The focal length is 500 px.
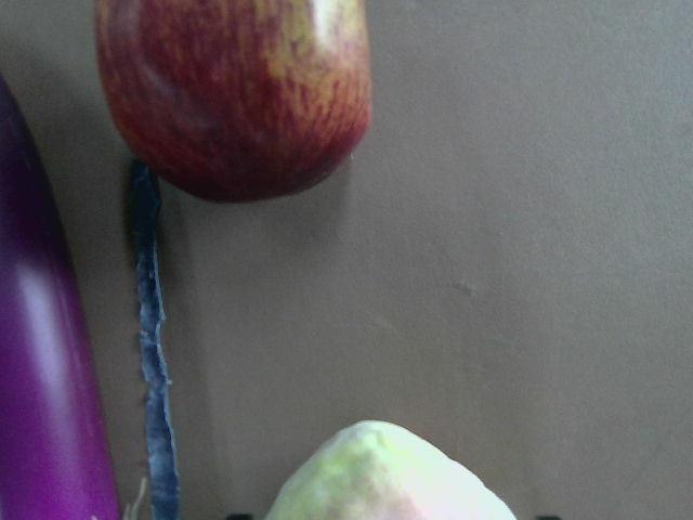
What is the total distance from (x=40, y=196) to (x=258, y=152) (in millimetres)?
85

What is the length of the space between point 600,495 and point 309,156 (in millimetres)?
148

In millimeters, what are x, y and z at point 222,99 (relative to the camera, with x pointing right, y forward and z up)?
(-27, 107, 34)

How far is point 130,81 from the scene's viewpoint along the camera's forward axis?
109 millimetres

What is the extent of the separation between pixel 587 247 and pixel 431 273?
54 mm

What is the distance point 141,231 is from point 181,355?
0.148 feet

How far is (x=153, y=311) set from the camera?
171 millimetres

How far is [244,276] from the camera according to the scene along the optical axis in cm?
17.2

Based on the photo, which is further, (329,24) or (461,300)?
(461,300)

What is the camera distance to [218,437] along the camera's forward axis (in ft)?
0.553

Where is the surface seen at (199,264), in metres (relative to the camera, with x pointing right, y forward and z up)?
(-0.051, 0.172, -0.002)

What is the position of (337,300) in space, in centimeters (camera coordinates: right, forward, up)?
(-0.4, 17.1, -1.4)

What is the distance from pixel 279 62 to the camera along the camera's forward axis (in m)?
0.106

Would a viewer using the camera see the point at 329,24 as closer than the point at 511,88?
Yes

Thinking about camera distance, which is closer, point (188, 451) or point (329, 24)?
point (329, 24)

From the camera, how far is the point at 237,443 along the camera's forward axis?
16.8cm

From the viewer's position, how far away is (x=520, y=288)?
17.1 centimetres

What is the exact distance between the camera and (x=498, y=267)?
6.77 inches

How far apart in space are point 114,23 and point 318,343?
0.109m

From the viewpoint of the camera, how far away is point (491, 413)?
0.554 ft

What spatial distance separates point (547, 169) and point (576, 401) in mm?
80
